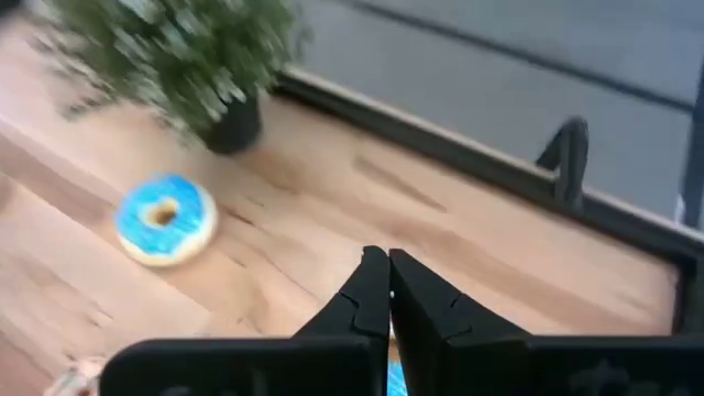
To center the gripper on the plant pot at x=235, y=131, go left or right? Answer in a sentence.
It's left for the plant pot at x=235, y=131.
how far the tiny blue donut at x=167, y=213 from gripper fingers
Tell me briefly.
26.1 cm in a straight line.
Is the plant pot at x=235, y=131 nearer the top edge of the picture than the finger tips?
Yes.
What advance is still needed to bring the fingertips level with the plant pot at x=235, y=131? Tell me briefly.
Estimated 24.2 cm.
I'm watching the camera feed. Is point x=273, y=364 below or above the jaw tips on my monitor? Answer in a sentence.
Point x=273, y=364 appears below the jaw tips in the picture.
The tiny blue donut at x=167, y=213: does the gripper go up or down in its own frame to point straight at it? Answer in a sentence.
You'd move down.
